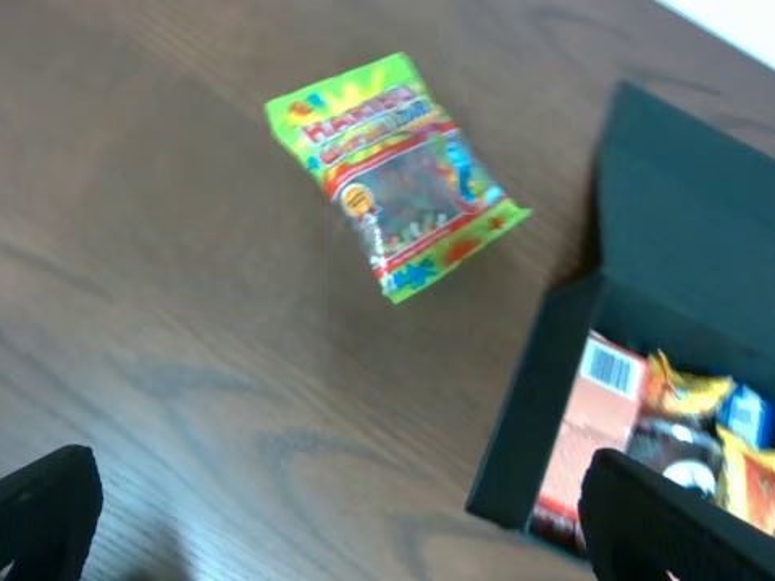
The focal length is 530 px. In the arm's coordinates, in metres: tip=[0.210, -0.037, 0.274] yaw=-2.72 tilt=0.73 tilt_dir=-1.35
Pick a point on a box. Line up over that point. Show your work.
Box: pixel (696, 292)
Spot straight below the gripper: (263, 439)
Gap right in the image ≈ 0.297 m
Gap up in the image ≈ 0.103 m
Image right, in the arm's axes = (cos(yaw), sin(yaw)) = (cos(-2.72), sin(-2.72)) = (-0.912, -0.409)
Image up, in the arm's axes = (-sin(yaw), cos(yaw)) = (0.409, -0.912)
Move = gap right * image right + gap up * image up = 0.297 * (-0.912, -0.409) + 0.103 * (0.409, -0.912) = (-0.229, -0.215) m
New position = tip + move = (0.210, -0.037) + (-0.229, -0.215) = (-0.019, -0.252) m
Length of the move = sqrt((-0.229)^2 + (-0.215)^2) = 0.314 m
Lined up already (within 0.02 m)? 0.314 >= 0.02, so no
